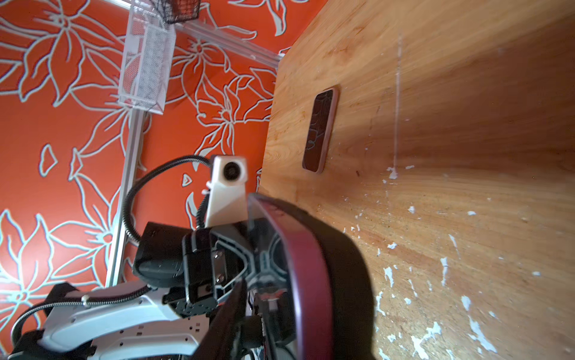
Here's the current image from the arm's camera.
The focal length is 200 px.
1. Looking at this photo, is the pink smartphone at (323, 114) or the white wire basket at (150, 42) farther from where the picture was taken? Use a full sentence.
Checking the pink smartphone at (323, 114) against the white wire basket at (150, 42), the farther from the camera turns out to be the white wire basket.
